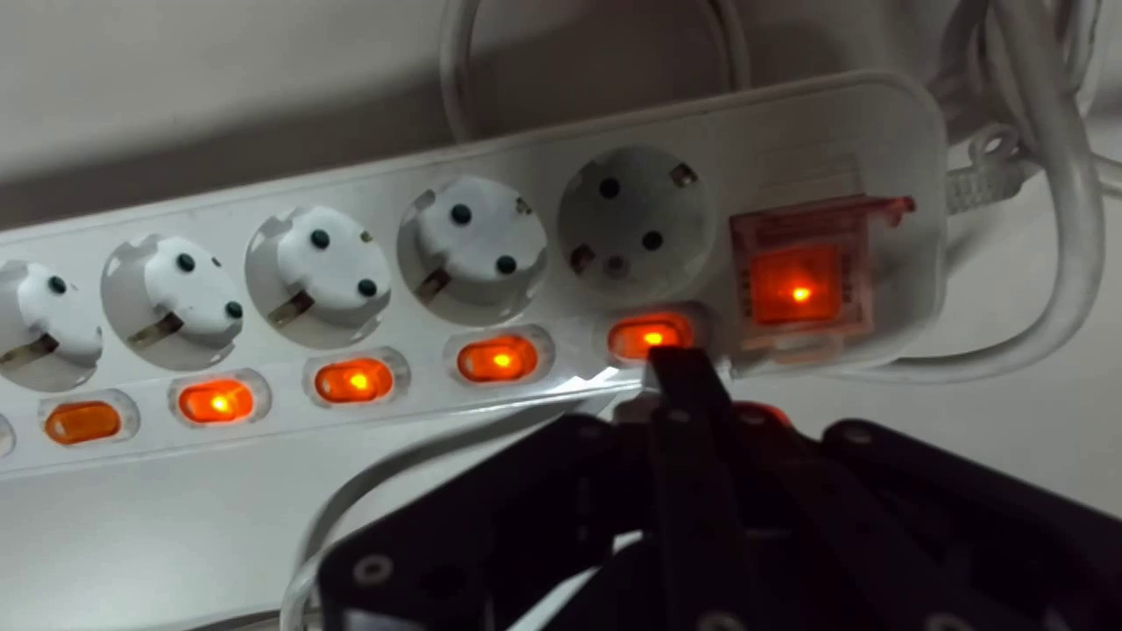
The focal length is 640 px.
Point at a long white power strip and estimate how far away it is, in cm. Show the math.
Location: (536, 237)
Endpoints: (452, 148), (485, 407)
Span in pixels = sqrt((485 - 452)**2 + (407 - 148)**2) = 261 px
True span ~ 7.2 cm
Distance = focal length * true span / span in pixels = 640 * 7.2 / 261 = 17.7 cm
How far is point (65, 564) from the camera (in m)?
0.263
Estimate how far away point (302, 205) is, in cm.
16.2
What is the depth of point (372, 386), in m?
0.182
